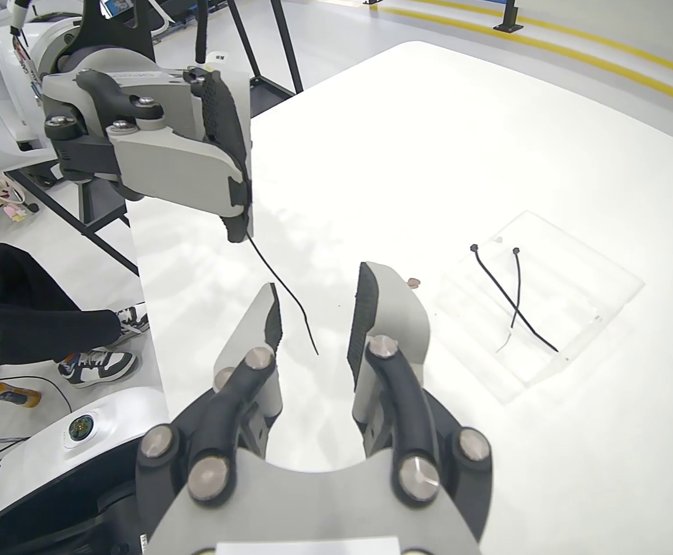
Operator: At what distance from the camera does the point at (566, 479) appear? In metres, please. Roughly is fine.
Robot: Approximately 0.17 metres.
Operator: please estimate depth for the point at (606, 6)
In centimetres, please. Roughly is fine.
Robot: 106 centimetres.
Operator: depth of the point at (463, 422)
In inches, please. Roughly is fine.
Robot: Approximately 8 inches.
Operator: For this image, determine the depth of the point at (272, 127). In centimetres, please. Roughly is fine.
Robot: Depth: 43 centimetres.
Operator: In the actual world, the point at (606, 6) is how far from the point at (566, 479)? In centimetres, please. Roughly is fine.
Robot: Approximately 189 centimetres.
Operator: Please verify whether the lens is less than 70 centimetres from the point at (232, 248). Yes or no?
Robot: yes
